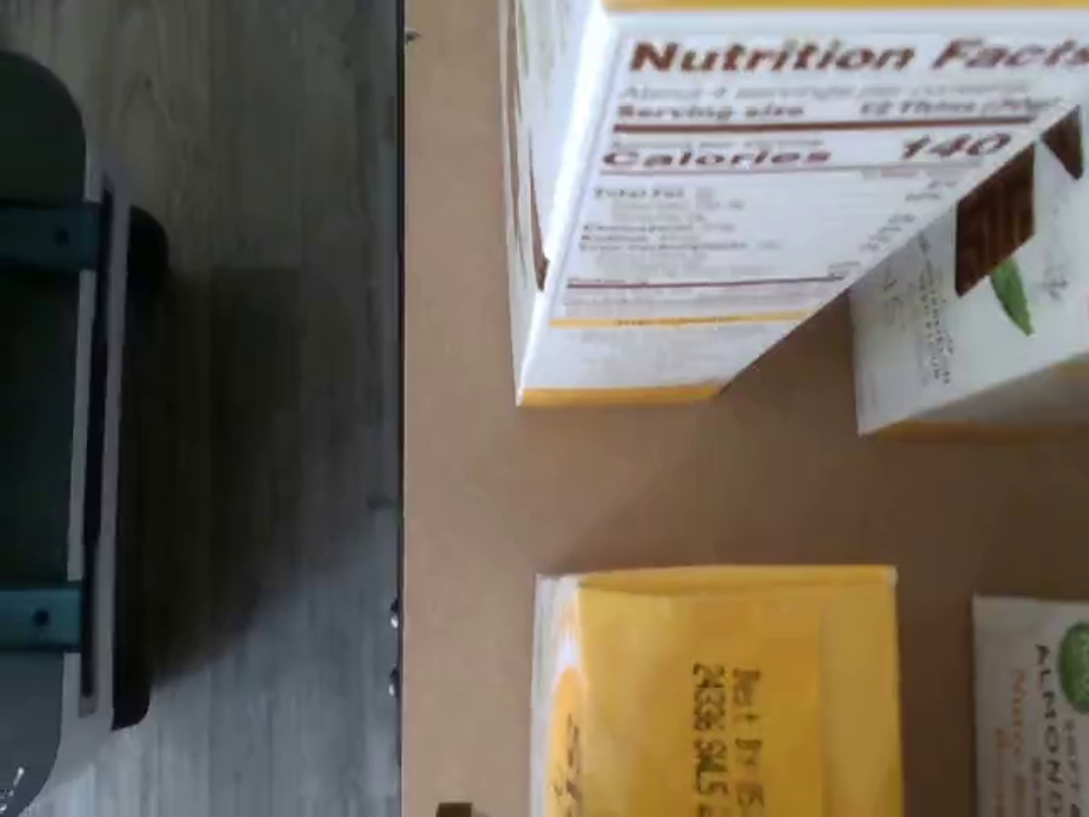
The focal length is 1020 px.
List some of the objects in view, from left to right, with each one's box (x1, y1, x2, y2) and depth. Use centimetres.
- small white carton: [500, 0, 1089, 405], 11.8 cm
- yellow box: [531, 567, 902, 817], 13.3 cm
- small white carton: [851, 107, 1089, 434], 21.1 cm
- small white carton: [973, 597, 1089, 817], 24.3 cm

